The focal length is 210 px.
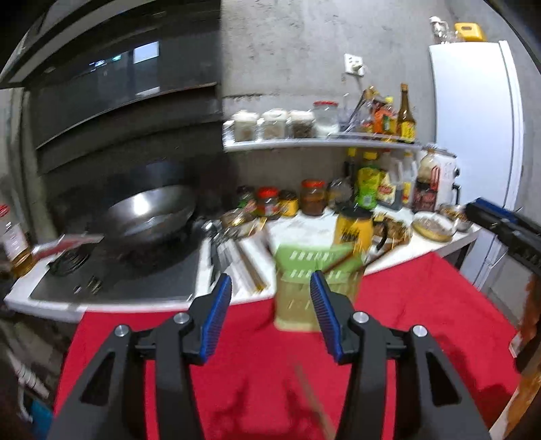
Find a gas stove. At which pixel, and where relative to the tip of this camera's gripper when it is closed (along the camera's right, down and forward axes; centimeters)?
(115, 273), offset (-45.0, 9.8, 34.5)

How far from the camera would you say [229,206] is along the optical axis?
770 millimetres

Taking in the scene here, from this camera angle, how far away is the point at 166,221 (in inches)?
17.35

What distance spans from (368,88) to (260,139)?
1.544 ft

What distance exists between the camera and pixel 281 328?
1.141ft

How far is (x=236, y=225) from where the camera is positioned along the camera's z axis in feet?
2.163

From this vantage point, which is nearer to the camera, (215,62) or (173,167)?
(215,62)

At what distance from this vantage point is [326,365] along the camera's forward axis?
271 millimetres

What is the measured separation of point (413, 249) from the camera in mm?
531

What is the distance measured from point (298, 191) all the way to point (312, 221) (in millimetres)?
141

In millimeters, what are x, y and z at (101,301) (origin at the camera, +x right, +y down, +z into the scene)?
(-427, 185, 376)

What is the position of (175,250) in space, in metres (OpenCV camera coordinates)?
(-0.286, 0.067, 0.585)

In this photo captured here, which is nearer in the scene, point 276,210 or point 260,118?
point 260,118

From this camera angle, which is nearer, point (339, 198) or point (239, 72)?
point (239, 72)

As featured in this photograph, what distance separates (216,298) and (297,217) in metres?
0.699

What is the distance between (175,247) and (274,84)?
0.642 meters

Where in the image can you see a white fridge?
(473, 119)

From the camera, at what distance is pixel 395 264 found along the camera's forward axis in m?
0.478

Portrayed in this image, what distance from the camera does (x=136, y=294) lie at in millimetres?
411
